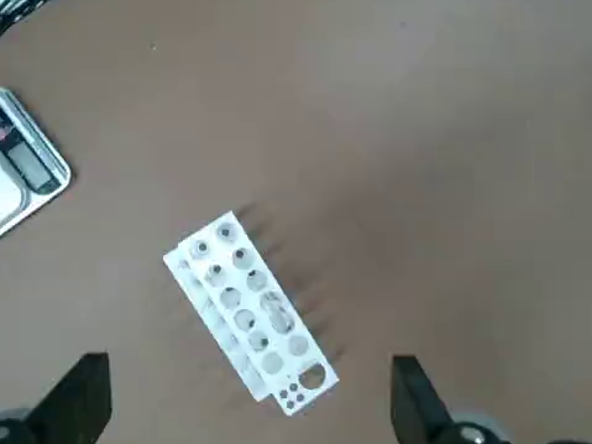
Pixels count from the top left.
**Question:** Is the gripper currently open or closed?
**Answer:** The gripper is open, with its two dark fingers held well apart.

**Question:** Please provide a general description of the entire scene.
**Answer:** A white rack with rows of round holes lies at an angle on a plain brown surface. Part of a silver-edged device with a small grey display is visible at the left edge, and two dark gripper fingers appear along the bottom. Most of the surface is otherwise empty.

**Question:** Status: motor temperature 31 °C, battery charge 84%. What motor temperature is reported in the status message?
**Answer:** 31 °C

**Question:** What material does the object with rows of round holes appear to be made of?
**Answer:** It appears to be made of plastic.

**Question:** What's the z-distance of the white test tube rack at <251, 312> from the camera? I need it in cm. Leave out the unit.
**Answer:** 52.0

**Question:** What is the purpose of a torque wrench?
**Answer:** A torque wrench is used to tighten a fastener to a specified torque.

